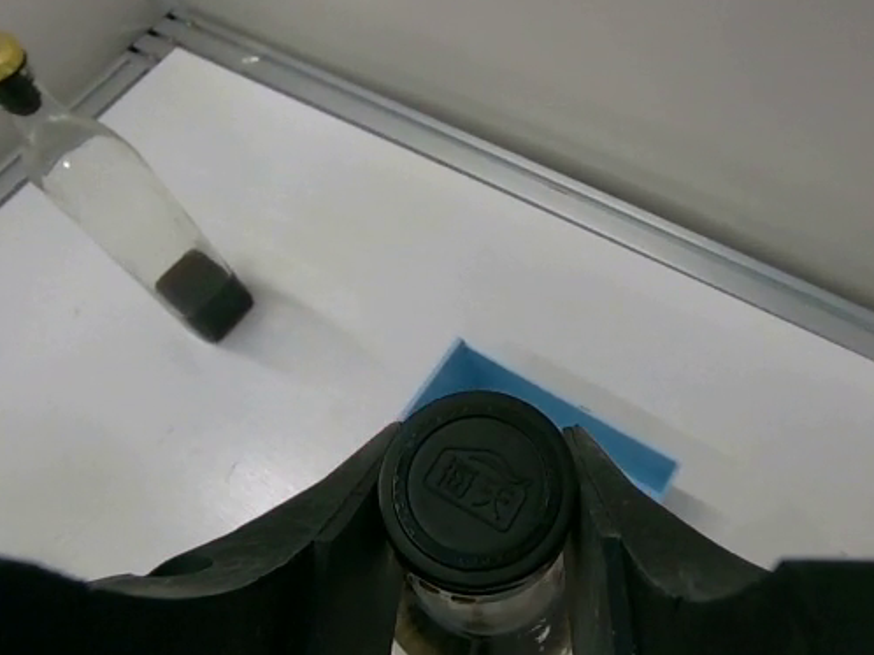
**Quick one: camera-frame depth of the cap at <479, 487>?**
10.5 centimetres

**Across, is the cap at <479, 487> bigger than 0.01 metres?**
yes

